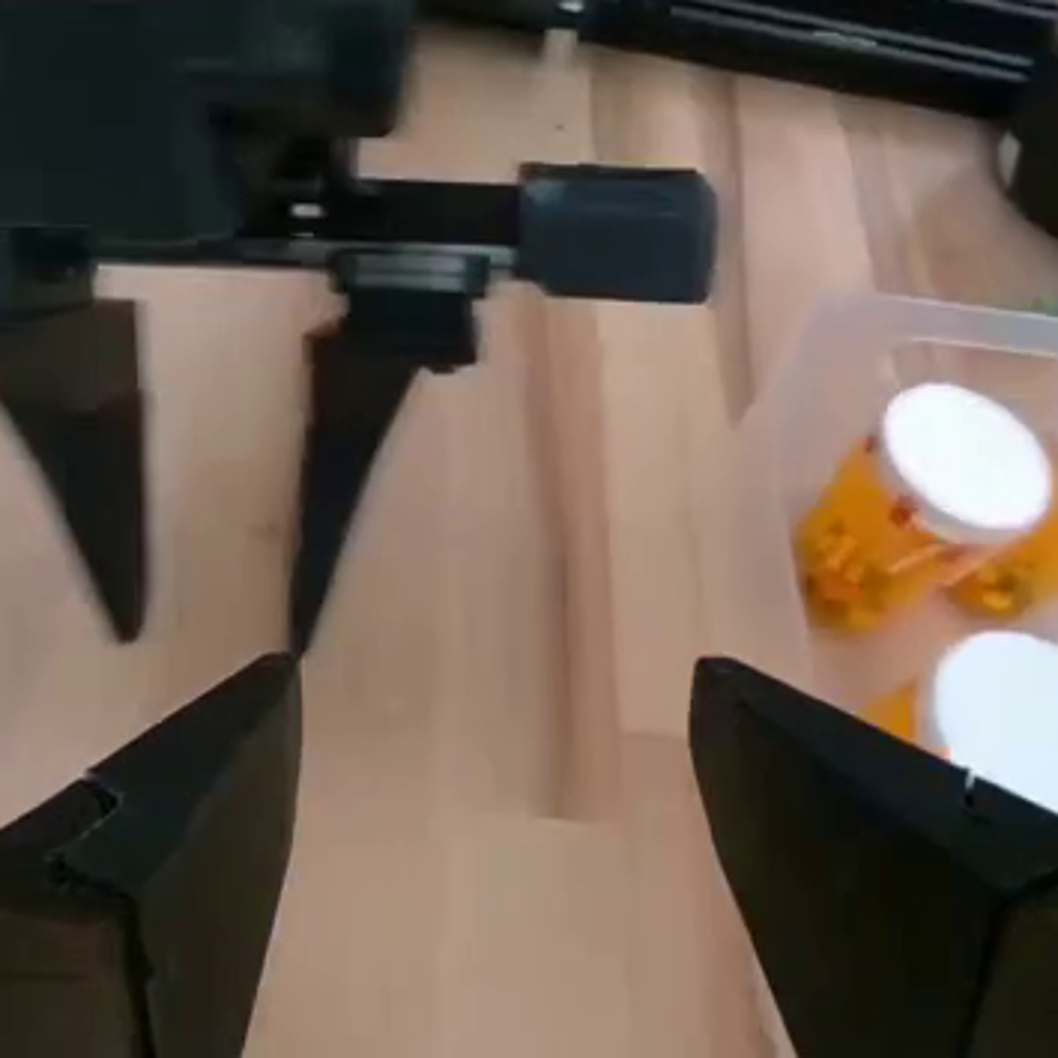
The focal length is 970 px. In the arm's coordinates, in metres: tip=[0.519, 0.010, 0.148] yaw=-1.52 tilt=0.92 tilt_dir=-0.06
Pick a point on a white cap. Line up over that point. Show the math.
White cap: pixel (1017, 715)
Where the gripper would land: (368, 925)
Gap right in the image ≈ 0.133 m
Gap up in the image ≈ 0.034 m
Image right, in the arm's axes = (cos(yaw), sin(yaw)) = (cos(-1.52), sin(-1.52)) = (0.051, -0.999)
Image up, in the arm's axes = (-sin(yaw), cos(yaw)) = (0.999, 0.051)
Move = gap right × image right + gap up × image up = 0.133 × (0.051, -0.999) + 0.034 × (0.999, 0.051) = (0.041, -0.131) m
Goal = tip + move = (0.519, 0.010) + (0.041, -0.131) = (0.560, -0.121) m
Length of the move = √(0.041² + (-0.131)²) = 0.137 m
Already lined up (within 0.02 m)? 0.137 ≥ 0.02, so no
